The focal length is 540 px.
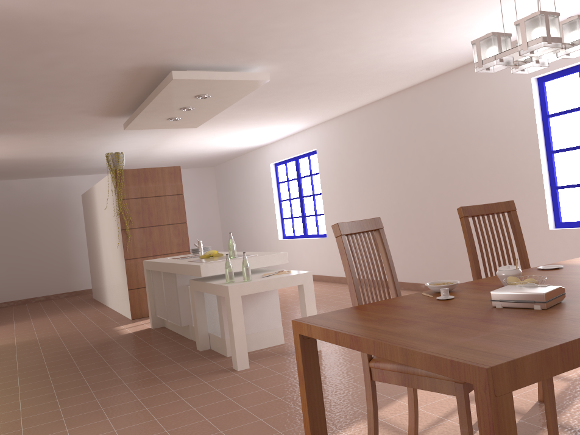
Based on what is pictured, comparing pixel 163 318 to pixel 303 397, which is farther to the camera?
pixel 163 318

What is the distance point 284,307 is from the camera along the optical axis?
22.1ft

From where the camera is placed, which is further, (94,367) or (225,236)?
(225,236)

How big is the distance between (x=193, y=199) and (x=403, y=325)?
439 inches

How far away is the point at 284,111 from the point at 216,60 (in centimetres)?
258

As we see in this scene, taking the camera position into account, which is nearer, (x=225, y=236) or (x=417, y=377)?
(x=417, y=377)

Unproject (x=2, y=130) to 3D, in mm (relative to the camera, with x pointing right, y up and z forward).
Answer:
(-3327, 1013, 6223)

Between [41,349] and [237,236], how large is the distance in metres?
6.33

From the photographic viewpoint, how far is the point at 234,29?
12.7 feet

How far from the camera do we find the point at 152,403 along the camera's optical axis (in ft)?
11.6

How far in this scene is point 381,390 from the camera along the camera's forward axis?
129 inches

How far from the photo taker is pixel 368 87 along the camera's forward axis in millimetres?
6268

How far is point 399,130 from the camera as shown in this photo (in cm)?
679

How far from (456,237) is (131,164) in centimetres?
685

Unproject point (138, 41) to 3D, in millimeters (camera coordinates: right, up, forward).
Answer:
(-1092, 1273, 3880)

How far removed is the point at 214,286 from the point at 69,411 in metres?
1.37

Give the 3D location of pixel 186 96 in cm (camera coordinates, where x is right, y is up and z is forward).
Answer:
(-98, 115, 511)

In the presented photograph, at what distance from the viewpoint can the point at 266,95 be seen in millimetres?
6056

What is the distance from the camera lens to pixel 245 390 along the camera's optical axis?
11.8 feet

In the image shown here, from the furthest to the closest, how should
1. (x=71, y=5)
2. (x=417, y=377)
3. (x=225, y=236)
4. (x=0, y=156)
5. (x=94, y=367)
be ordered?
(x=225, y=236) > (x=0, y=156) > (x=94, y=367) > (x=71, y=5) > (x=417, y=377)

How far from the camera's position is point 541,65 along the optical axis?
6.91 feet

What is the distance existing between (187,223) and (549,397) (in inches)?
422

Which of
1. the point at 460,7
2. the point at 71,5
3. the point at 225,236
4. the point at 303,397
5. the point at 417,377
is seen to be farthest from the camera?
the point at 225,236
